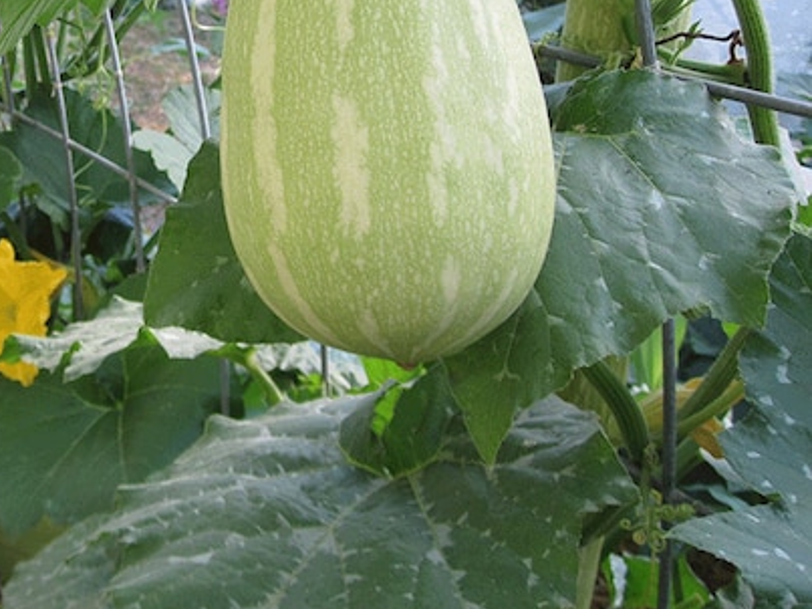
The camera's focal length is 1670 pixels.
In this picture, how far from the camera is the green leaf at x=325, y=543, in m?

0.671

